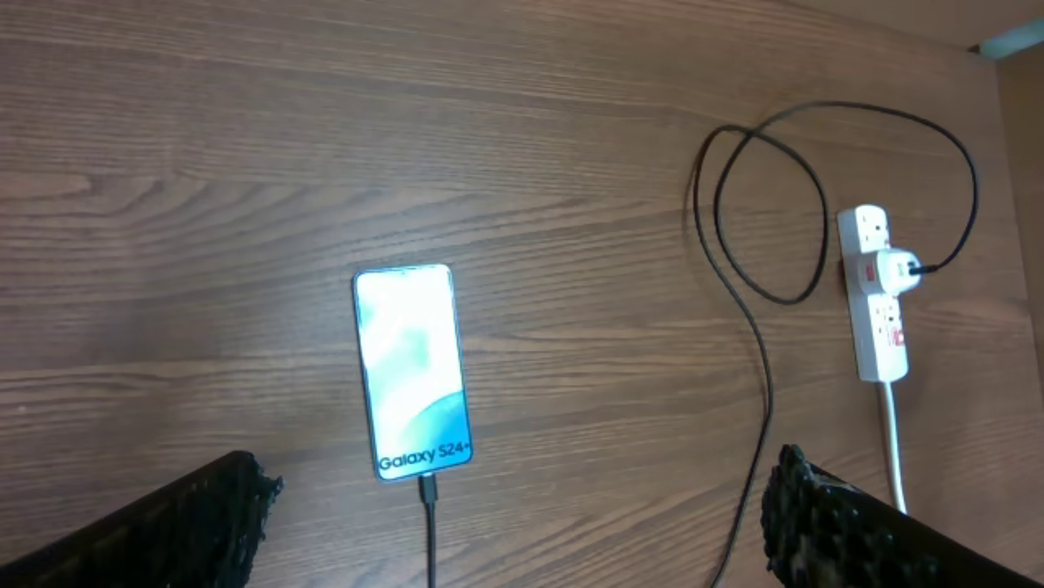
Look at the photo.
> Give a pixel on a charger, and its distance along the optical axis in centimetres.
(765, 376), 56.5 centimetres
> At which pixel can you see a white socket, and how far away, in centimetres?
(880, 302), 61.2 centimetres
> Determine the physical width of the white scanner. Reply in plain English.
This photo doesn't show any white scanner.
